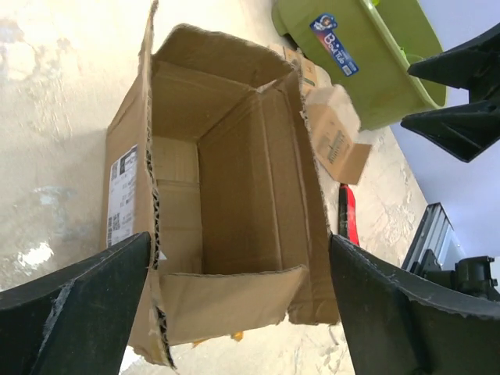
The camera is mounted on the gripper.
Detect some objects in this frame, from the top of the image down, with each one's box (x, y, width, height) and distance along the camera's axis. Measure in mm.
- green plastic tub: [272, 0, 174, 130]; 522 mm
- small cardboard box: [101, 5, 238, 360]; 363 mm
- small cardboard box: [269, 44, 62, 52]; 525 mm
- small cardboard box: [305, 85, 66, 99]; 457 mm
- red and black tool: [338, 184, 21, 61]; 545 mm

